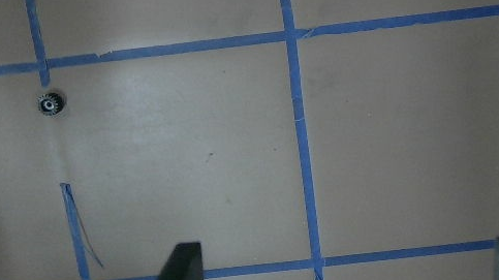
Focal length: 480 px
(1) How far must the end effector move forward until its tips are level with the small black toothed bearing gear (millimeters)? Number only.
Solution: 313
